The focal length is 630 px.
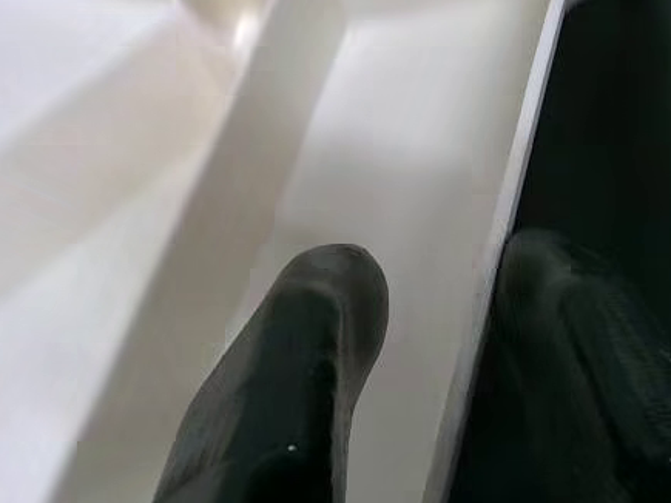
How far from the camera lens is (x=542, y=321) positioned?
74mm

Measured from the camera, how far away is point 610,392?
60 millimetres

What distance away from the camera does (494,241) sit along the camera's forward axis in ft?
0.32

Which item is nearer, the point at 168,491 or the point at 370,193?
the point at 168,491

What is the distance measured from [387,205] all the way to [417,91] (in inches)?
1.35

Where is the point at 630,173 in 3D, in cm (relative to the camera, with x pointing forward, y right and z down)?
(13.9, 6.7, -1.8)

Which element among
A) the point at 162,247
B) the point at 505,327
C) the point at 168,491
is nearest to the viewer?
the point at 168,491

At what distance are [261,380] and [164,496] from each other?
1.4 cm

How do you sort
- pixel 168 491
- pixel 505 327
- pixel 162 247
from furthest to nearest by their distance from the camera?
1. pixel 162 247
2. pixel 505 327
3. pixel 168 491

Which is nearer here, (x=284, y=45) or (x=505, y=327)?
(x=505, y=327)

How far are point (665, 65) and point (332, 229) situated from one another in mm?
91

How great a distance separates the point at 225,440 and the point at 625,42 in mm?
141

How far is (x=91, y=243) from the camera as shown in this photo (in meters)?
0.16

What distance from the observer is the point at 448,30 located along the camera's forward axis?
0.544ft

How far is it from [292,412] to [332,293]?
19 mm

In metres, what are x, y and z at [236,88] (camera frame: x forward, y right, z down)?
(0.143, -0.023, -0.037)

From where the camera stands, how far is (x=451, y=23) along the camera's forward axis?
0.546 feet

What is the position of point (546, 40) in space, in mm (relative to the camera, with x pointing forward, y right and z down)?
(128, 44, -44)

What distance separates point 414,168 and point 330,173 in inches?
0.82

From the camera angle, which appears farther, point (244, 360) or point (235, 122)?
point (235, 122)

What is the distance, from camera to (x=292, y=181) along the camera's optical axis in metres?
0.16

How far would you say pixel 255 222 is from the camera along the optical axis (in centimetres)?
14.9

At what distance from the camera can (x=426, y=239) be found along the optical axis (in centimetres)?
14.2
